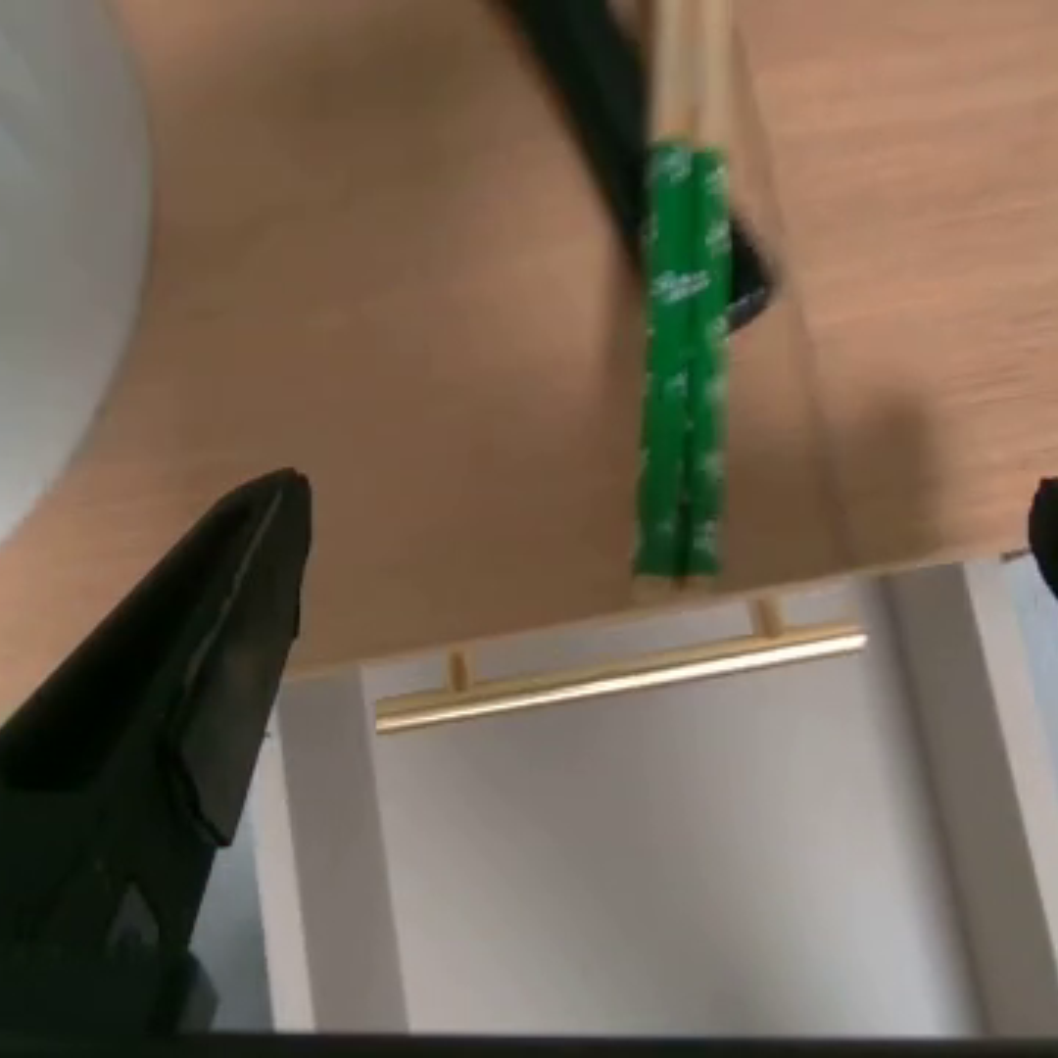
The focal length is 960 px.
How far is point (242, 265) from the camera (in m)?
0.168
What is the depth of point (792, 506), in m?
0.150
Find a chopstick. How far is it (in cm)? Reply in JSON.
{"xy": [686, 233], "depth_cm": 13.8}
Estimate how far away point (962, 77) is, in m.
0.157
